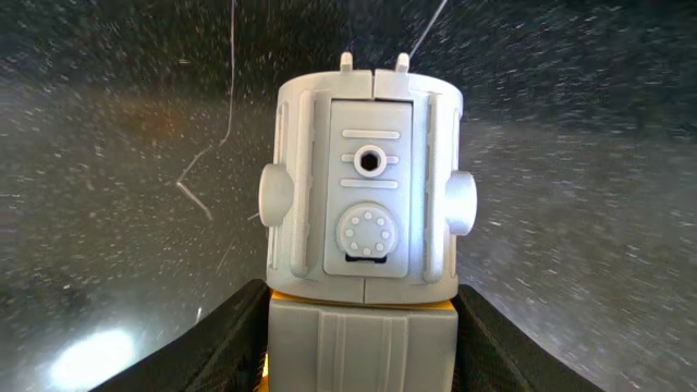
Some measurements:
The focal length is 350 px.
Q: Say how far the surface at (563, 347) is from the grey robot toy at (368, 191).
A: 5.5 in
Q: Let me check the distance from the surface at (381, 114) to the surface at (559, 223).
A: 5.0 in
Q: Depth to the grey robot toy at (368, 191), please.
A: 2.9 in
Q: Find the distance between the surface at (57, 331) and the camera.
A: 6.3 in
Q: Measure the straight-line distance from the surface at (274, 365) to the surface at (426, 78).
A: 2.6 in
Q: Who's closer to the camera, the surface at (559, 223) or the surface at (426, 78)?
A: the surface at (426, 78)
Q: How far is the surface at (57, 331) located from the surface at (498, 146)?
A: 8.7 in
